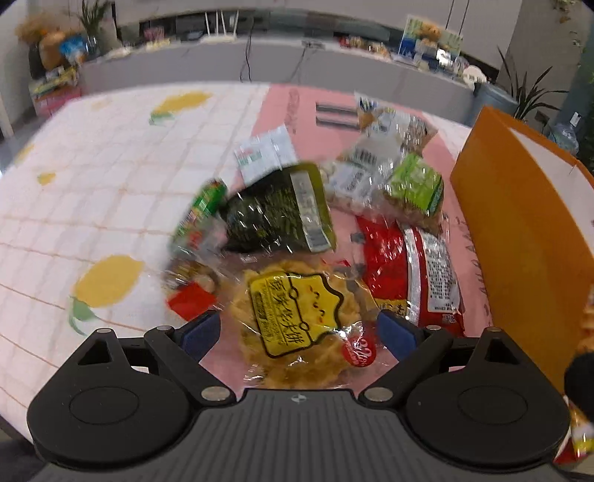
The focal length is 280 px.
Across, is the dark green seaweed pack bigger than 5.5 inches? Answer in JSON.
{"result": false}

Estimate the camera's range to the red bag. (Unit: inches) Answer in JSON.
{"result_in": 7.5}

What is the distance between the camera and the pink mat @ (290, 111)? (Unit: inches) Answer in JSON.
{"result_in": 14.0}

